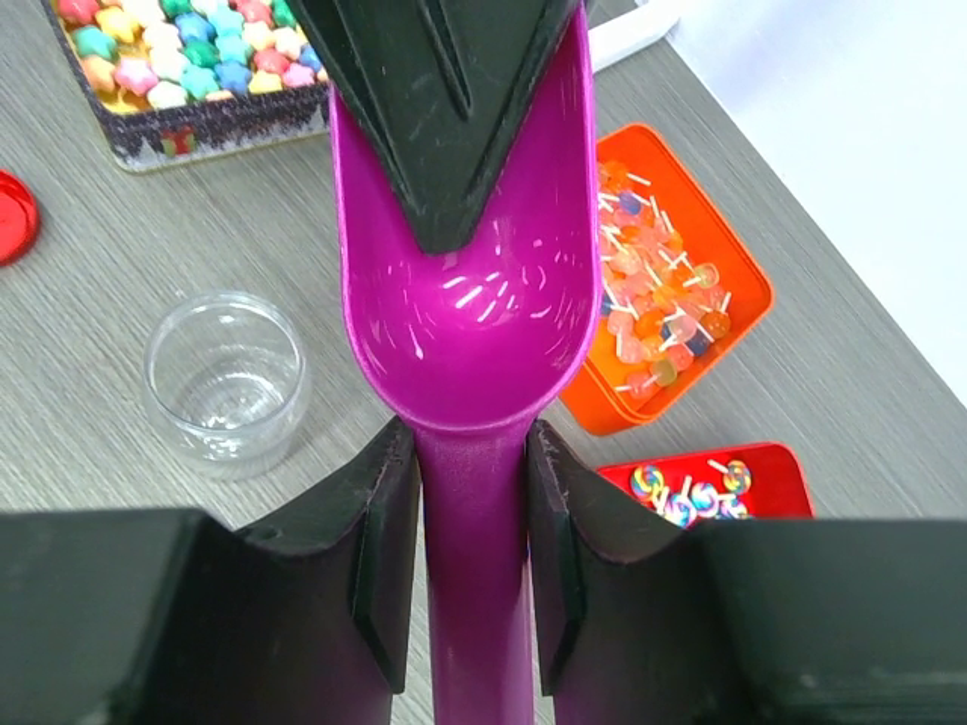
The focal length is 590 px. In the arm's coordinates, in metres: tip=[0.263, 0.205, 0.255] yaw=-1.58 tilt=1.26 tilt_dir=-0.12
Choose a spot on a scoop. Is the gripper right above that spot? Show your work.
Scoop: pixel (469, 339)
Going straight down, the gripper lands at: (474, 433)
Gap right in the picture ≈ -0.003 m
Gap up in the picture ≈ 0.024 m
Picture right, in the arm's axes = (cos(yaw), sin(yaw)) = (cos(-1.58), sin(-1.58)) = (-0.009, -1.000)
Picture up, in the arm's axes = (-sin(yaw), cos(yaw)) = (1.000, -0.009)
Move = gap right × picture right + gap up × picture up = -0.003 × (-0.009, -1.000) + 0.024 × (1.000, -0.009) = (0.024, 0.003) m
Target = tip + move = (0.263, 0.205) + (0.024, 0.003) = (0.287, 0.208) m
Length of the move = √(0.024² + 0.003²) = 0.024 m
Lined up (within 0.02 m)? 0.024 ≥ 0.02, so no
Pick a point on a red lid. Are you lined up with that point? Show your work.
Red lid: pixel (18, 204)
Going straight down, the gripper lands at: (474, 433)
Gap right in the picture ≈ -0.209 m
Gap up in the picture ≈ 0.170 m
Picture right, in the arm's axes = (cos(yaw), sin(yaw)) = (cos(-1.58), sin(-1.58)) = (-0.009, -1.000)
Picture up, in the arm's axes = (-sin(yaw), cos(yaw)) = (1.000, -0.009)
Move = gap right × picture right + gap up × picture up = -0.209 × (-0.009, -1.000) + 0.170 × (1.000, -0.009) = (0.172, 0.207) m
Target = tip + move = (0.263, 0.205) + (0.172, 0.207) = (0.435, 0.412) m
Length of the move = √(0.172² + 0.207²) = 0.269 m
Lined up (within 0.02 m)? 0.269 ≥ 0.02, so no
